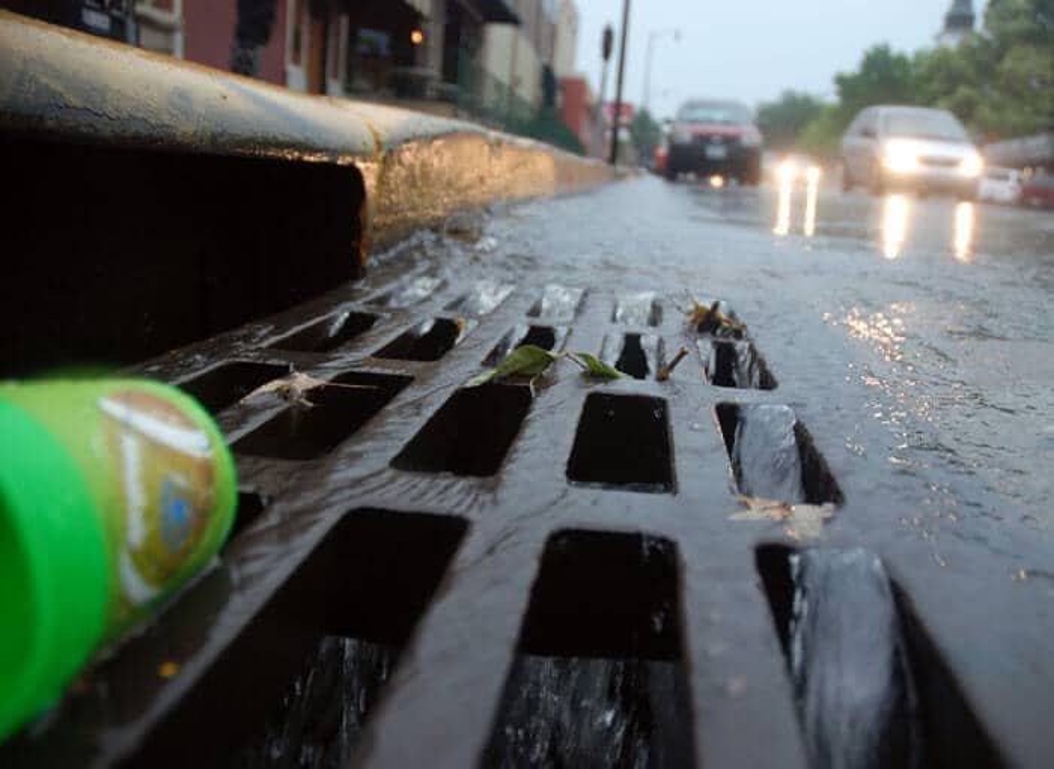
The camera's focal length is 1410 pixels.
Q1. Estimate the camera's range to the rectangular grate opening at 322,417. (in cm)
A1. Somewhere near 68.9 centimetres.

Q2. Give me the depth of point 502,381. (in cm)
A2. Close to 71.7 centimetres.

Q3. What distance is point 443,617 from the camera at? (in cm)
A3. 48.7 centimetres.

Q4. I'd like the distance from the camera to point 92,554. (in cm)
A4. About 43.1 centimetres.

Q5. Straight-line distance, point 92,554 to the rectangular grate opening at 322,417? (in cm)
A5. My estimate is 26.3 centimetres.

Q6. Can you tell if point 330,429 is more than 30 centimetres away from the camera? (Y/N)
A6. Y

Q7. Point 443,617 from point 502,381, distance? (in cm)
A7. ~24.5 centimetres

